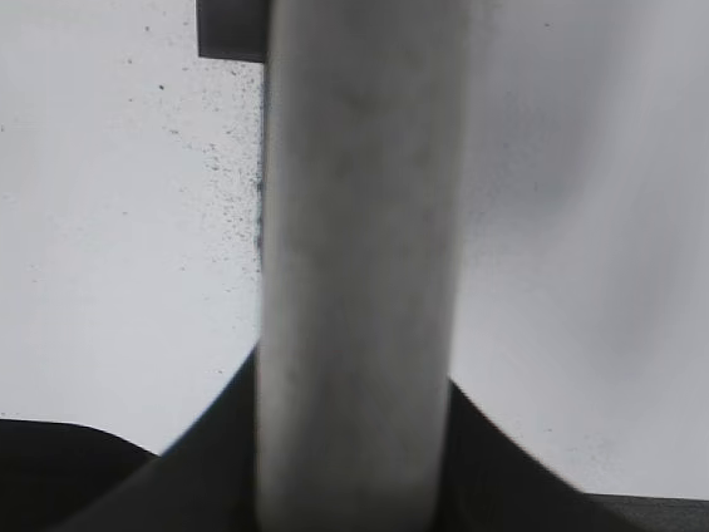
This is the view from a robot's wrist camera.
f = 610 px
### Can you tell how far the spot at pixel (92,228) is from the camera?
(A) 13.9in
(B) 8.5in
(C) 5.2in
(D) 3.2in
(B)

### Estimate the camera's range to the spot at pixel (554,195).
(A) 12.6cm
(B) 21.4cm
(B)

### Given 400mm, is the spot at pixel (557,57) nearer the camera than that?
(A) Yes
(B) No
(A)

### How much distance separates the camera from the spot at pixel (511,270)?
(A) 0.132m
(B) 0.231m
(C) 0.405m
(B)

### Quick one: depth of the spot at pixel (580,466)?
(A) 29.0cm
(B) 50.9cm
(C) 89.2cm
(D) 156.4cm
(A)

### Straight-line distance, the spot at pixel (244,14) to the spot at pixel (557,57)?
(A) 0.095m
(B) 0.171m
(A)

